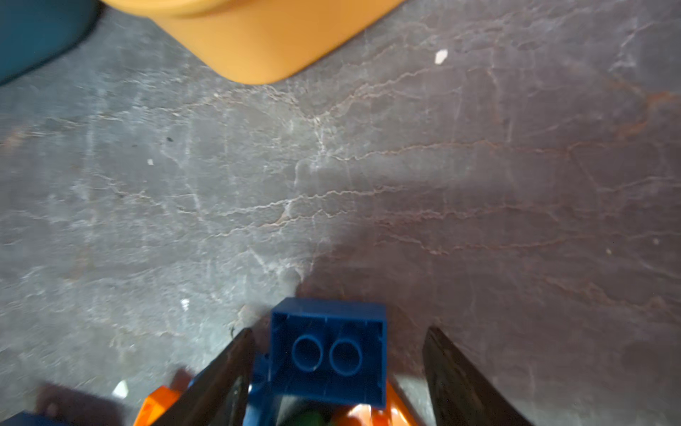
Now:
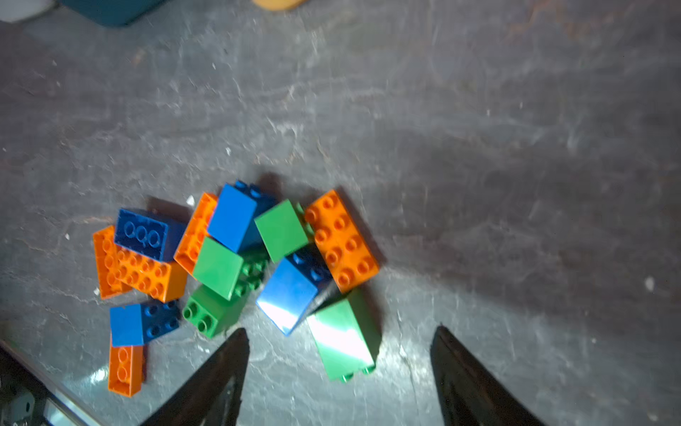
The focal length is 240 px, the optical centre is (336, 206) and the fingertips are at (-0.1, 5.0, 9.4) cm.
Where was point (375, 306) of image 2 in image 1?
out of view
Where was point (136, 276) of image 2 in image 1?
out of view
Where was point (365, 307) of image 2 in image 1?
out of view
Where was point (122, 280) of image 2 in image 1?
out of view
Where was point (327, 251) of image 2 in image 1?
out of view
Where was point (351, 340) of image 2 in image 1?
out of view
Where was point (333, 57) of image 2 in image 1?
[353, 157]
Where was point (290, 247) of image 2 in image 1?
out of view
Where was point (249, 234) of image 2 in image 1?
out of view
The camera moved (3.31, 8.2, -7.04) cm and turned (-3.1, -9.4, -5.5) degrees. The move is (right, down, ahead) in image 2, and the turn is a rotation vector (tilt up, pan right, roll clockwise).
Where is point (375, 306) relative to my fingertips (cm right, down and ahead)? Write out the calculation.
Match in image 1: out of view, so can't triangulate
Depth: about 17.1 cm
Right of the camera: about 2.8 cm
Down from the camera: about 6.7 cm
From the fingertips = (right, down, depth) - fingertips = (2.8, 6.7, 17.1) - (-0.1, 5.0, 9.4) = (2.9, 1.7, 7.7) cm
Is that point where the fingertips would close? no
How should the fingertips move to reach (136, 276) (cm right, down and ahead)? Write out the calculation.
Match in image 1: out of view, so can't triangulate
Depth: about 21.6 cm
Right of the camera: about -18.1 cm
Down from the camera: about 5.9 cm
From the fingertips = (right, down, depth) - fingertips = (-18.1, 5.9, 21.6) - (-0.1, 5.0, 9.4) = (-18.0, 0.9, 12.2) cm
Is that point where the fingertips would close? no
